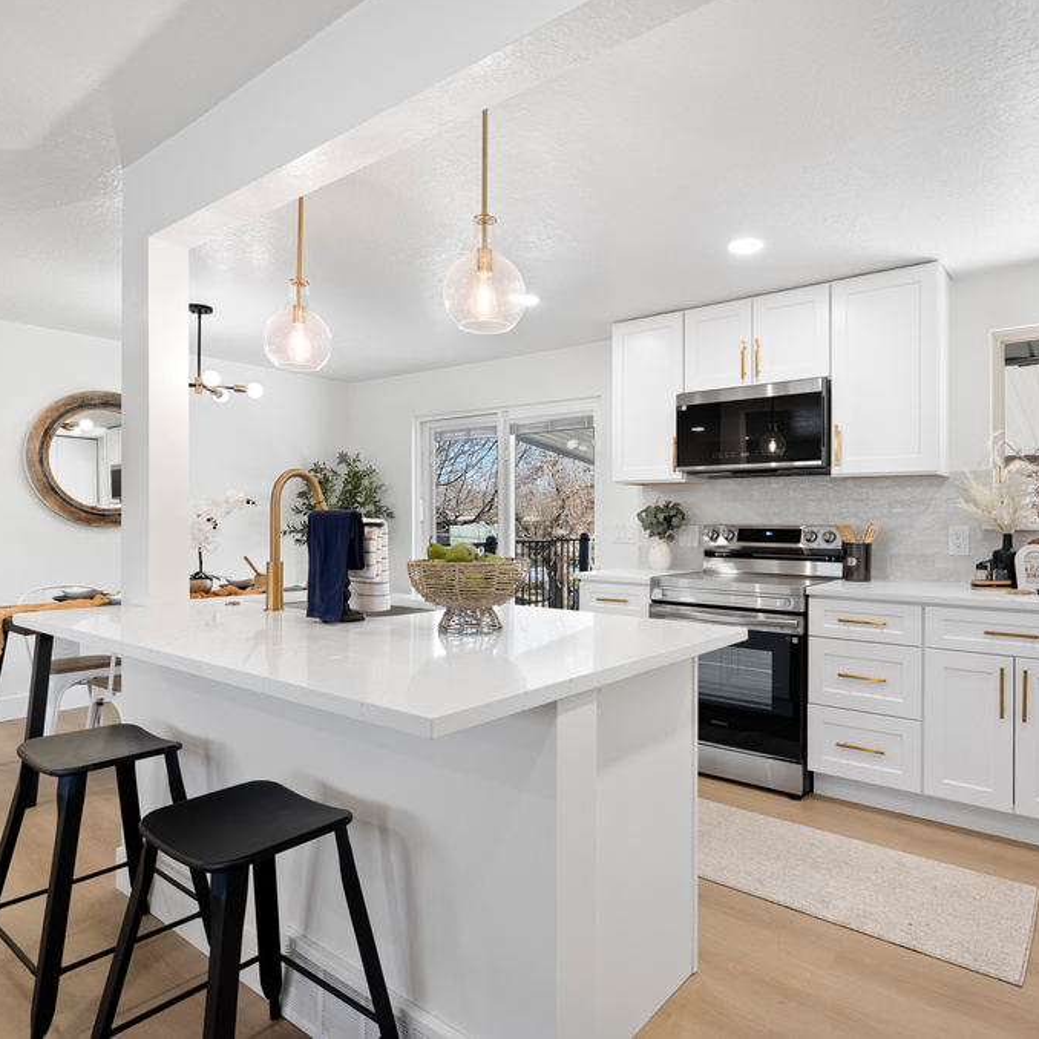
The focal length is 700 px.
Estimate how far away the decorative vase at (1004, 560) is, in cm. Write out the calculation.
Endpoints: (1010, 533), (1010, 587)
Real span: about 23.3 cm
Apparent span = 587 - 533 = 54 px
Depth = focal length * real span / apparent span = 700 * 23.3 / 54 = 302.0 cm
